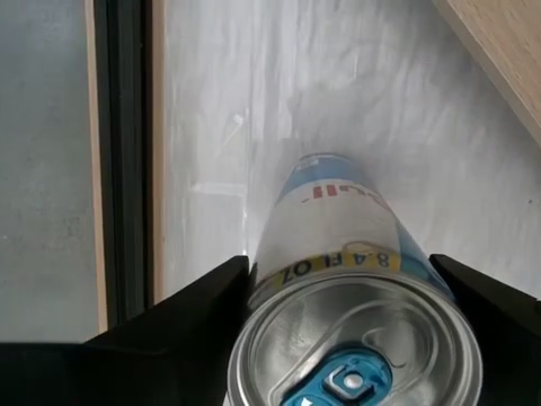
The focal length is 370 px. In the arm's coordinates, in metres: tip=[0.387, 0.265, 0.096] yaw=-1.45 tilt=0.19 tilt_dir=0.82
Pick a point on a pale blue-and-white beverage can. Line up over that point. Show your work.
Pale blue-and-white beverage can: at (347, 299)
Where the gripper would land: (333, 270)
Offset right in the image ≈ 0.004 m
Offset up in the image ≈ 0.010 m, ignoring height (the point only appears below the landing spot because of the viewpoint)
Image right, in the arm's axes = (cos(yaw), sin(yaw)) = (cos(-1.45), sin(-1.45)) = (0.121, -0.993)
Image up, in the arm's axes = (-sin(yaw), cos(yaw)) = (0.993, 0.121)
Move = offset right * image right + offset up * image up = 0.004 * (0.121, -0.993) + 0.010 * (0.993, 0.121) = (0.010, -0.003) m
Goal = tip + move = (0.387, 0.265) + (0.010, -0.003) = (0.397, 0.262) m
Length of the move = sqrt(0.010^2 + (-0.003)^2) = 0.010 m
Lined up already (within 0.02 m)? 0.010 < 0.02, so yes
